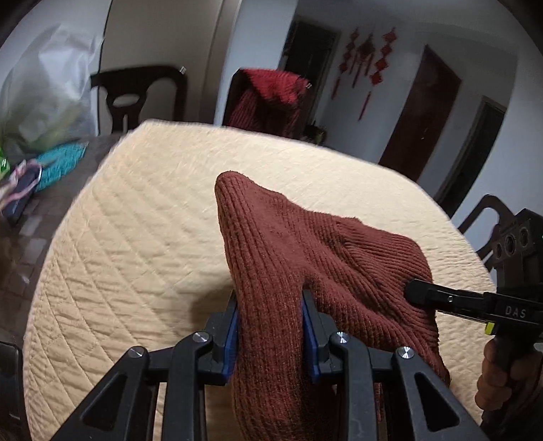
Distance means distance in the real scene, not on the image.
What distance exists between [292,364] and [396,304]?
0.319ft

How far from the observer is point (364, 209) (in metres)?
0.39

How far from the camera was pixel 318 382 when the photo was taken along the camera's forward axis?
2.59 inches

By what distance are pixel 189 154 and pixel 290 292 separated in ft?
1.20

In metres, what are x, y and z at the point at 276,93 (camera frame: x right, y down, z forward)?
(0.021, -0.541, 0.823)

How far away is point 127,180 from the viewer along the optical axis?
28.7 centimetres

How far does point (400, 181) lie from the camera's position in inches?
24.16

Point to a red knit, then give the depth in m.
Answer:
(269, 96), 0.833 m

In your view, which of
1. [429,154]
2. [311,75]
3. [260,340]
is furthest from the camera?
[311,75]

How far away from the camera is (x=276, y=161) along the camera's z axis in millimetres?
447

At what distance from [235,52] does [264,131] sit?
996 millimetres

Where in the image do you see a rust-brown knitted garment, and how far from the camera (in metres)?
[290, 263], 0.121 metres

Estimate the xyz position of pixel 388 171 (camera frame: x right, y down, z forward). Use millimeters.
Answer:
(388, -169, 647)

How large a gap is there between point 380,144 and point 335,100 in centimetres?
110.9

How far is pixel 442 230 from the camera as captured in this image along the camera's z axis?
1.479 feet

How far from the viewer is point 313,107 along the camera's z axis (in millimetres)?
3113

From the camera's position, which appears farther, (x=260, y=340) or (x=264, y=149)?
(x=264, y=149)

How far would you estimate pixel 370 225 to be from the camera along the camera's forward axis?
0.35 metres

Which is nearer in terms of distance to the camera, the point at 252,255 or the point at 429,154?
the point at 252,255
